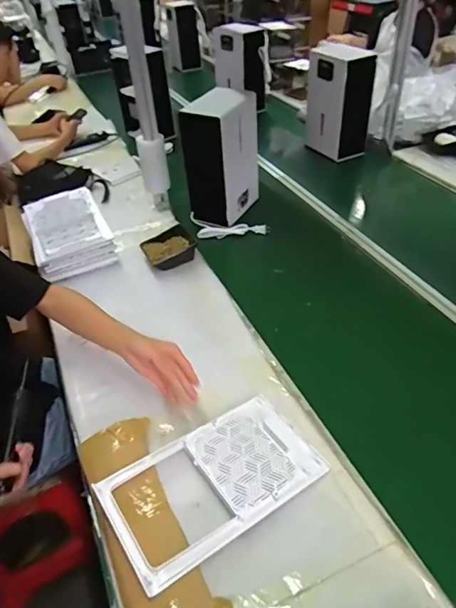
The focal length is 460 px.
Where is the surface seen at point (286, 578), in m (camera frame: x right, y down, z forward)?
(0.086, 0.400, 0.667)

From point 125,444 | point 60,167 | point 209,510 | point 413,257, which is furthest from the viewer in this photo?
point 413,257

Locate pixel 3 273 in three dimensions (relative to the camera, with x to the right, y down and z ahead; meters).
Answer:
(-0.537, -0.073, 1.097)

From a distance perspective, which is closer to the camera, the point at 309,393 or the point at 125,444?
the point at 125,444

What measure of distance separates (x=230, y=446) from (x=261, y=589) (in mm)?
227

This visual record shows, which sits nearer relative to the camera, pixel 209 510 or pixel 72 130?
pixel 209 510

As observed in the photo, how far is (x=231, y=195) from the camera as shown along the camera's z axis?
1.415 m

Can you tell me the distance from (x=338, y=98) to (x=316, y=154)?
1.117ft

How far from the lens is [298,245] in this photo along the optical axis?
4.364 feet

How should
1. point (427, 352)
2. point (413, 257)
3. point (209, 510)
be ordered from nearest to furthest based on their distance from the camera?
point (209, 510) < point (427, 352) < point (413, 257)

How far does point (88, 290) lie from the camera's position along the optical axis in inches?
50.70

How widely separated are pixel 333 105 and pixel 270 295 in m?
0.849

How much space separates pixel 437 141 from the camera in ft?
5.527

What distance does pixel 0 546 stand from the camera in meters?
1.381

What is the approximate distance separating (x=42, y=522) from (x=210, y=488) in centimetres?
91.2

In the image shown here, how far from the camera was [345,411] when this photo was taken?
1.041 m

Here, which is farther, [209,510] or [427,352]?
[427,352]

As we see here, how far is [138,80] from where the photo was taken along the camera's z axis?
127.8cm

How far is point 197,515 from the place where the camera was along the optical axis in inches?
29.74

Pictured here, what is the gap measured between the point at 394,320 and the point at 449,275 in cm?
91.5

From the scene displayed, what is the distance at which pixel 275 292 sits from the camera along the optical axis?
1.216 meters

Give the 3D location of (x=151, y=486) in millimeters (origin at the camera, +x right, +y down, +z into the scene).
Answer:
(-129, 307, 769)

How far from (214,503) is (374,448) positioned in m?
0.416
